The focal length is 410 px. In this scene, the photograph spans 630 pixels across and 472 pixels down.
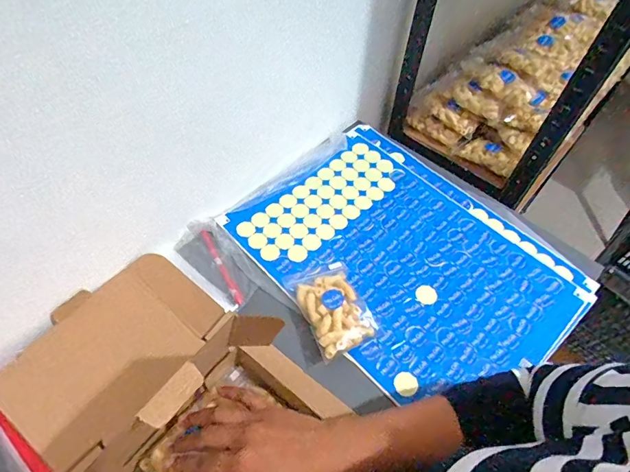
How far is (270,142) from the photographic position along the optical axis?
688 mm

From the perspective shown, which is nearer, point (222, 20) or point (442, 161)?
point (222, 20)

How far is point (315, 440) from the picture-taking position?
1.182ft

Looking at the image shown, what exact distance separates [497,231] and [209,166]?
0.465 meters

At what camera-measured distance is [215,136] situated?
64.7 centimetres

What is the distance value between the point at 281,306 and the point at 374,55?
17.66 inches

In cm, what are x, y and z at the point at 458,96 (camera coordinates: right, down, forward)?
(27.1, -26.3, 76.8)

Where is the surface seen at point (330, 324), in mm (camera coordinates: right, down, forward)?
(20, 114, 527)

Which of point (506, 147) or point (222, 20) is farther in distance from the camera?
point (506, 147)

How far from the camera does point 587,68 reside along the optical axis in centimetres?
51.5

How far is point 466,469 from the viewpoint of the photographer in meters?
0.269

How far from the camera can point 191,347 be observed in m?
0.518

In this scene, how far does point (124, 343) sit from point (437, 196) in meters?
0.517

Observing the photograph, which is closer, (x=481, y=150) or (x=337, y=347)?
(x=337, y=347)

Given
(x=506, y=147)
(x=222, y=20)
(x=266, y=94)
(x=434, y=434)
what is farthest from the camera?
(x=506, y=147)

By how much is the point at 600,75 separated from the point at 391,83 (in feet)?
1.066

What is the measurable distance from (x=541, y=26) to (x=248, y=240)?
0.739 metres

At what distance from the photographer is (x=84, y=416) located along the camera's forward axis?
466 millimetres

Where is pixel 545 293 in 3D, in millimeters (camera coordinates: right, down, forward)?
(328, 82, 579)

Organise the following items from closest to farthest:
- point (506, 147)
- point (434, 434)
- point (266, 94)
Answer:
1. point (434, 434)
2. point (266, 94)
3. point (506, 147)

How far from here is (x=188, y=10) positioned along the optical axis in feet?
1.904

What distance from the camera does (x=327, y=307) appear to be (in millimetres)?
535

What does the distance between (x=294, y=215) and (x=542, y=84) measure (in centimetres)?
54.0
